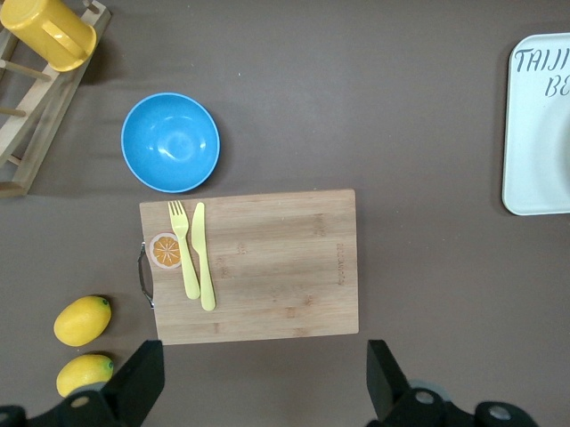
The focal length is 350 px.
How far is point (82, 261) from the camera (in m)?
0.55
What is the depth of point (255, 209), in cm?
52.7
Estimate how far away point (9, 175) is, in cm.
52.3
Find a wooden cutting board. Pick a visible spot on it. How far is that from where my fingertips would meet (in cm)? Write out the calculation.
Where the fingertips would meet: pixel (266, 347), depth ≈ 16.4 cm
Wooden cutting board: pixel (281, 249), depth ≈ 53.8 cm
Ahead = object depth - fingertip depth = 53.8 - 16.4 = 37.4 cm
Right of the fingertips ≈ 0.1 cm
Down from the fingertips ≈ -1.2 cm
Distance = √(ahead² + right² + down²) = √(37.4² + 0.1² + (-1.2)²) = 37.4 cm
